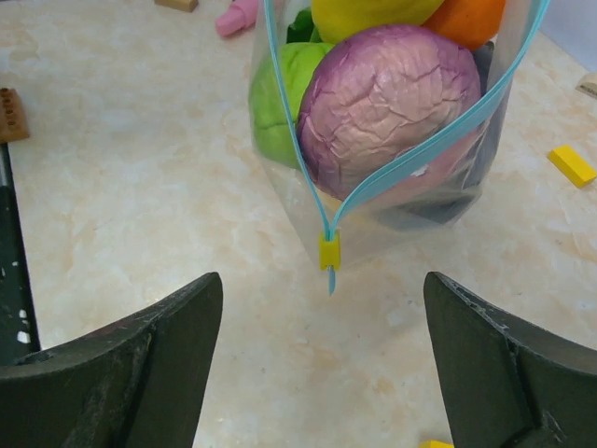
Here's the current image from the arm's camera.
camera range gap point (x=584, y=173) over point (x=136, y=364) (m)	0.324
point (x=202, y=103) farther than point (x=522, y=387) by (m)	0.374
point (x=445, y=129) z distance from camera (m)	0.138
proximity winner point (x=302, y=334) vs point (x=82, y=53)	point (x=302, y=334)
